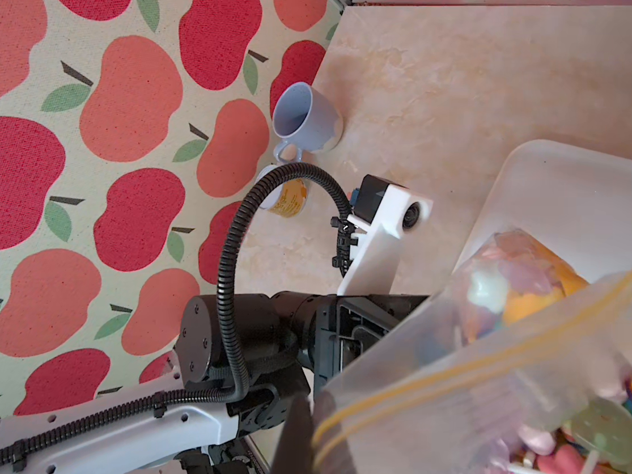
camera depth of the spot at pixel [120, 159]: 24 inches
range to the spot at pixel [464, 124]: 20 inches
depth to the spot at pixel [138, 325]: 30 inches
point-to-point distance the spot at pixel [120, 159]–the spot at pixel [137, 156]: 1 inch
